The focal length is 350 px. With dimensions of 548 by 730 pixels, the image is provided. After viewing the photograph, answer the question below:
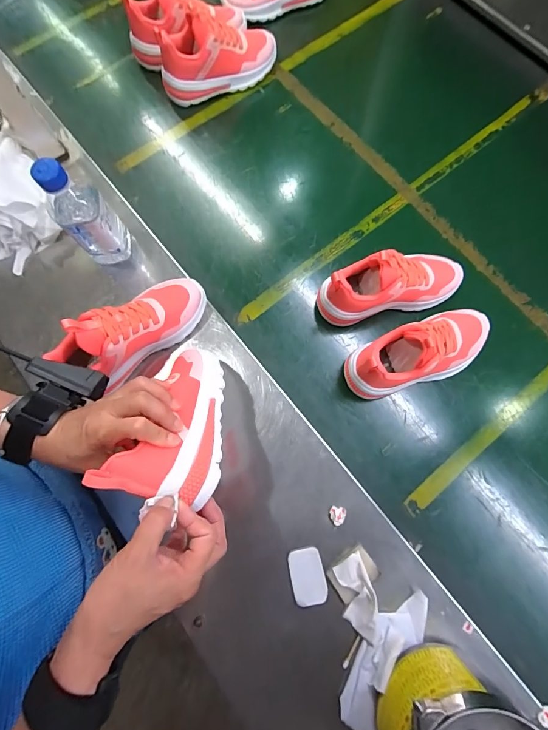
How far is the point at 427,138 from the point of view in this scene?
881mm

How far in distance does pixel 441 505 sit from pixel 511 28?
0.859m

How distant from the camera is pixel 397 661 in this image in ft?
1.290

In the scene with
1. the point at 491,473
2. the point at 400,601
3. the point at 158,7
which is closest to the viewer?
the point at 400,601

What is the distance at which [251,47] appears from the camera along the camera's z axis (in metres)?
0.594

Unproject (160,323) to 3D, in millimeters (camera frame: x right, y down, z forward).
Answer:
(-144, -53, 448)

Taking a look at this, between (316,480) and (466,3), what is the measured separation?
916mm

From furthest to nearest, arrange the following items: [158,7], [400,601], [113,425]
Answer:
[158,7], [400,601], [113,425]

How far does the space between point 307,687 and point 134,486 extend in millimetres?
333

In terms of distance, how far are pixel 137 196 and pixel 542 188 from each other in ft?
2.893

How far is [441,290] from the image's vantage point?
49.5 cm

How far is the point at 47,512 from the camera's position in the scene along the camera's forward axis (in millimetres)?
378

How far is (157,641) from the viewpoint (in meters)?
1.029

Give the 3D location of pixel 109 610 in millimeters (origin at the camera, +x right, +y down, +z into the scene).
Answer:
(-114, 170, 252)

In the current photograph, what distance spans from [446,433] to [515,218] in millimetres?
688

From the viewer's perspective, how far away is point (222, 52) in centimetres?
57.6

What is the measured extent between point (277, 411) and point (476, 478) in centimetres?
28.5

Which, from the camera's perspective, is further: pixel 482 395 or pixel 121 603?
pixel 482 395

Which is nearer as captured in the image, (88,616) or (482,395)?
(88,616)

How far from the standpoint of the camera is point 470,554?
451 millimetres

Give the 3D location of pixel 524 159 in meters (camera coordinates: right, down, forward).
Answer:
(0.550, -0.453, 0.743)

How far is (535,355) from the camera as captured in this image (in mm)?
512

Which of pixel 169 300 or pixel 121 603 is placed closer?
pixel 121 603
